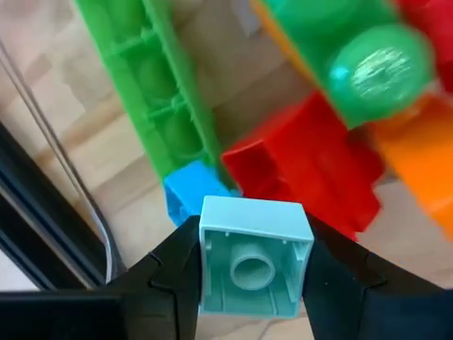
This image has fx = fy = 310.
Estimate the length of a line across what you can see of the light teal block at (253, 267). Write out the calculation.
Physical size ≈ 3.4 cm
Opposite edges: (250, 316), (259, 200)
Apparent size = sqrt((259 - 250)^2 + (316 - 200)^2) = 116 px
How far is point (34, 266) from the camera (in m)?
0.252
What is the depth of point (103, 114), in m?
0.199
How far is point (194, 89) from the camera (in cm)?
15.2
